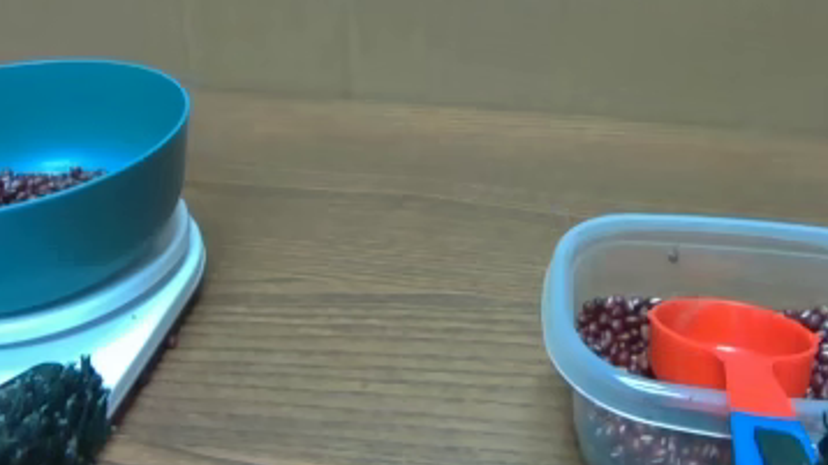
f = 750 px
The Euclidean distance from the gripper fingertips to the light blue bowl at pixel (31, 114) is 41.1 centimetres.
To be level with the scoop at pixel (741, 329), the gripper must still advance 18.6 centimetres.
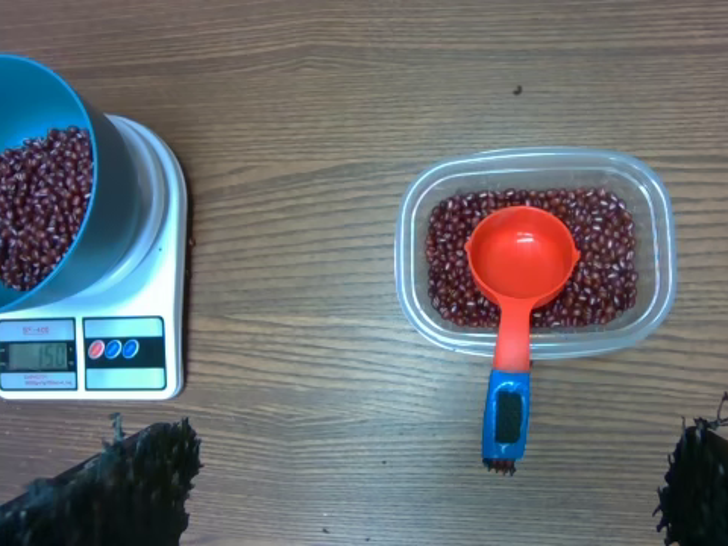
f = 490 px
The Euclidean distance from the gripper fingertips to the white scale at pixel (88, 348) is 38.3 centimetres.
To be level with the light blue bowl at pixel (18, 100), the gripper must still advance 28.9 centimetres.
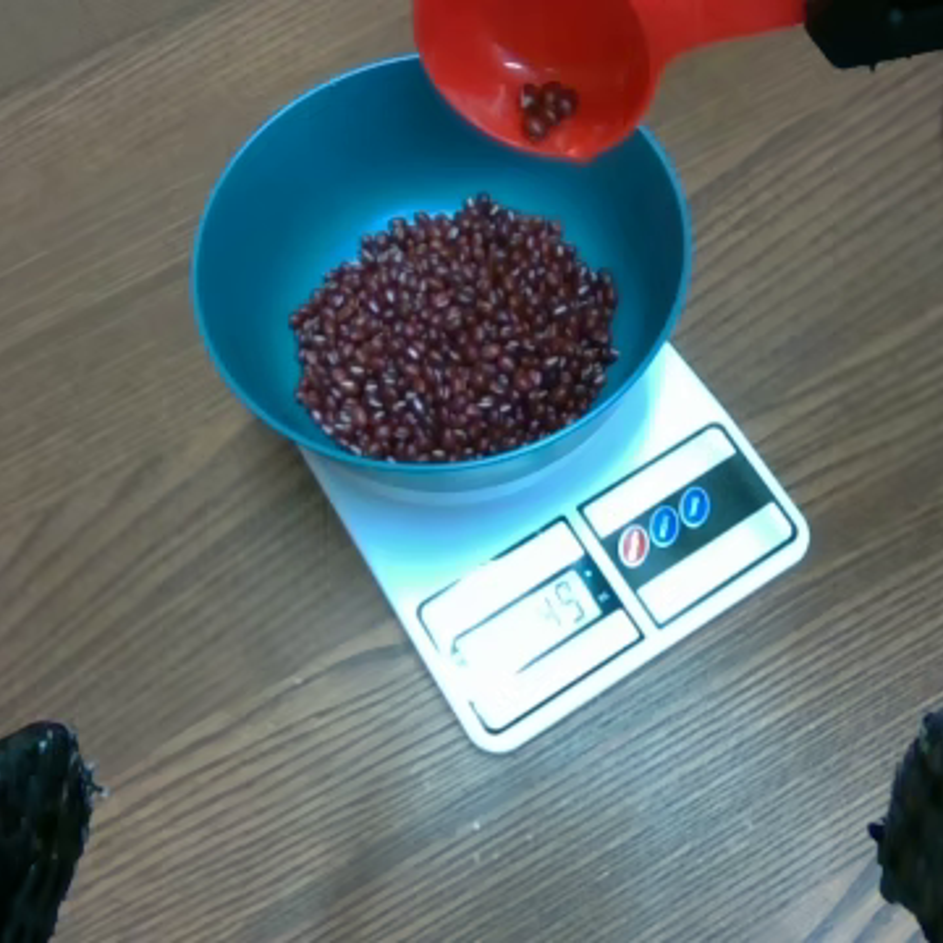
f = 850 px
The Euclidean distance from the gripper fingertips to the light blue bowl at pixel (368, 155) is 29.6 centimetres.
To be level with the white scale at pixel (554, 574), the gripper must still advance 20.4 centimetres.
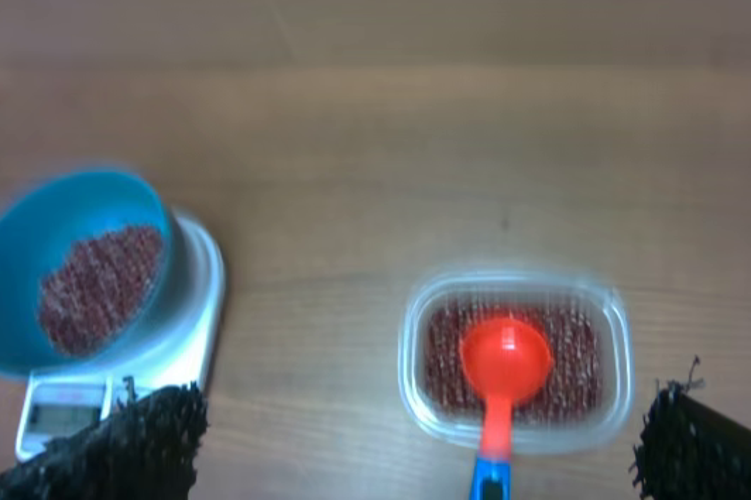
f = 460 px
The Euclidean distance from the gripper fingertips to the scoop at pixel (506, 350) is 26.5 centimetres.
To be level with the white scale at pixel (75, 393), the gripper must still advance 22.8 centimetres.
